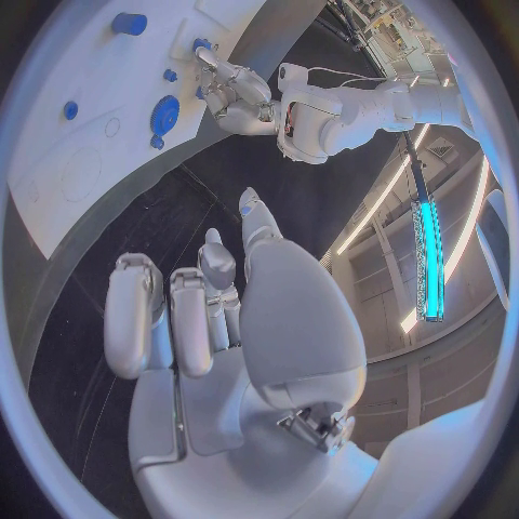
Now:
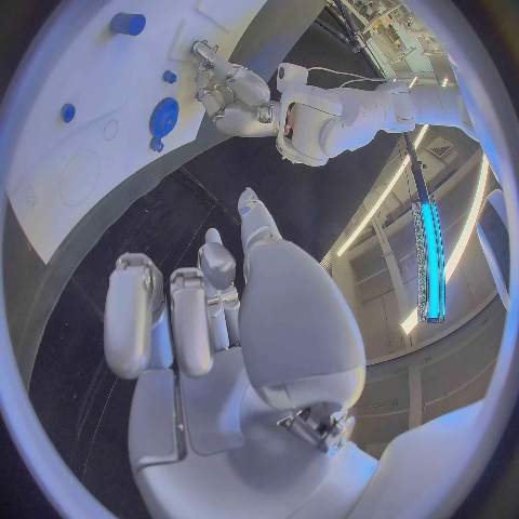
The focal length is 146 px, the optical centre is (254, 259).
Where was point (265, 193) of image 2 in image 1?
[266, 191]
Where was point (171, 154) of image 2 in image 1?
[171, 151]
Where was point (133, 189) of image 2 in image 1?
[134, 186]
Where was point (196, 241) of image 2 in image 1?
[196, 239]
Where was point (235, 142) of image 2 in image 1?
[235, 139]
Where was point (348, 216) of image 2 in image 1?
[348, 215]
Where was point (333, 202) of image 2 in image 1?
[333, 201]
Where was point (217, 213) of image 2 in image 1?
[217, 211]
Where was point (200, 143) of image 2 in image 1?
[200, 140]
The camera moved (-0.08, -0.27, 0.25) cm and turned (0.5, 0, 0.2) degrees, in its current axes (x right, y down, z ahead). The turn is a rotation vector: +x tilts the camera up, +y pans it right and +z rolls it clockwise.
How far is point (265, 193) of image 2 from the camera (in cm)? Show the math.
Same point in image 1: (266, 191)
Lens distortion: too large to triangulate
Estimated depth ≈ 106.0 cm
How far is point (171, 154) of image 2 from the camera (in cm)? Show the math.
Same point in image 1: (171, 151)
Lens distortion: too large to triangulate
Estimated depth ≈ 28.3 cm
